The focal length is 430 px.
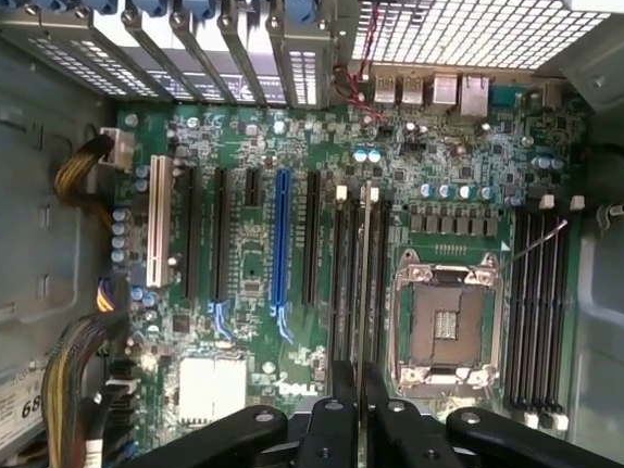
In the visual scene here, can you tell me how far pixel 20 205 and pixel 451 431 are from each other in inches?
8.77

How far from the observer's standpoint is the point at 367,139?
0.292 m

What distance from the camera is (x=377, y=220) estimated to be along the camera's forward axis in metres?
0.289

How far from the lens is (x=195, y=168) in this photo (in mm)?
283

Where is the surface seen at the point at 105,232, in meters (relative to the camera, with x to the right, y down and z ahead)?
(-0.140, -0.001, 0.293)

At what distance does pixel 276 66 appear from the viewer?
220 mm

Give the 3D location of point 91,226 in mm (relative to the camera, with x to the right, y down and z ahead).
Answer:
(-142, -5, 278)

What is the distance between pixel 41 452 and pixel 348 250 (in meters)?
0.217

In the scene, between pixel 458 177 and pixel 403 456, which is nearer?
pixel 403 456

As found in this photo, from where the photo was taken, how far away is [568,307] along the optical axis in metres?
0.289

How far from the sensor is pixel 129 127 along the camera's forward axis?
293mm

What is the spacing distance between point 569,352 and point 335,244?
0.179m

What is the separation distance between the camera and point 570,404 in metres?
0.288

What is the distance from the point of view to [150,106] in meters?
0.293

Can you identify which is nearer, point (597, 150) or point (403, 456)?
point (403, 456)

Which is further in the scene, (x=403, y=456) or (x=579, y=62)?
(x=579, y=62)

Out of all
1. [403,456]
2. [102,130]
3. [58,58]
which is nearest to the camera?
[403,456]

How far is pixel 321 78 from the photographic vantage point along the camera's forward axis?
23.2 centimetres

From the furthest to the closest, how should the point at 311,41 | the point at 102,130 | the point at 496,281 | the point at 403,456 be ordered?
the point at 496,281 > the point at 102,130 > the point at 311,41 > the point at 403,456

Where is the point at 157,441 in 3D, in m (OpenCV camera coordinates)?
(-0.108, 0.145, 0.295)

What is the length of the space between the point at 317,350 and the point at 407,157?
14.5 centimetres

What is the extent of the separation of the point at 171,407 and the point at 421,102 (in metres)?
0.266

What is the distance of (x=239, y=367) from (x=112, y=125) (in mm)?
186
